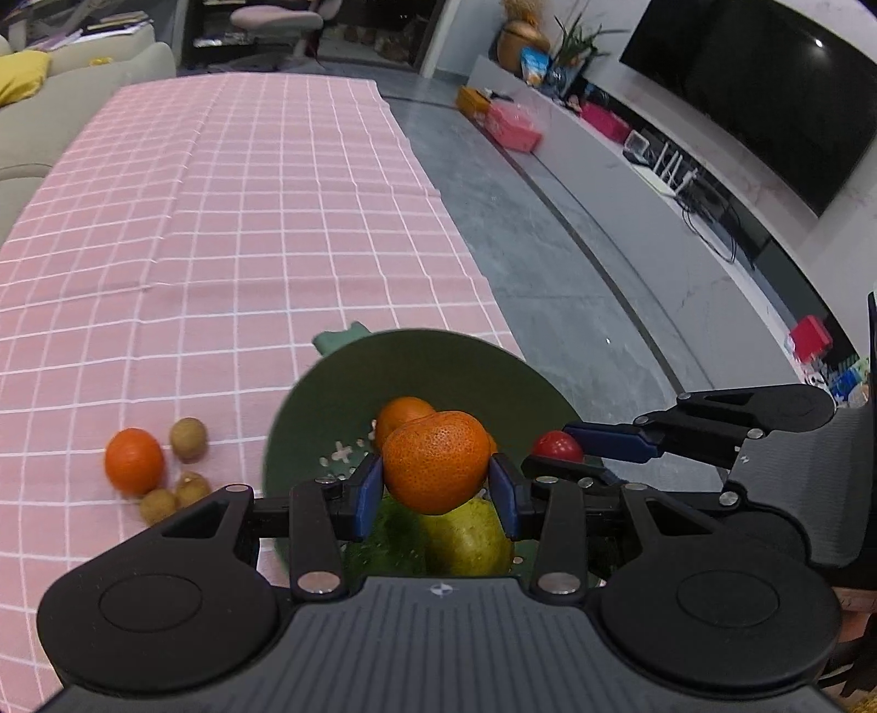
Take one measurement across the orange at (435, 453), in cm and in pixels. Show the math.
Real size: about 3.5 cm
Edges: (431, 415), (443, 513)
Size in the image = sqrt((443 - 431)^2 + (513 - 415)^2) = 99 px
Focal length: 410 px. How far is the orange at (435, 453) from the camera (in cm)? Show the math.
Distance = focal length * real size / size in the image = 410 * 3.5 / 99 = 14.5 cm
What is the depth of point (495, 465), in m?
0.132
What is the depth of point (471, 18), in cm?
198.5
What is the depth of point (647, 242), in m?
1.373
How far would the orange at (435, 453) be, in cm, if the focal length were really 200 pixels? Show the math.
Distance = focal length * real size / size in the image = 200 * 3.5 / 99 = 7.1 cm
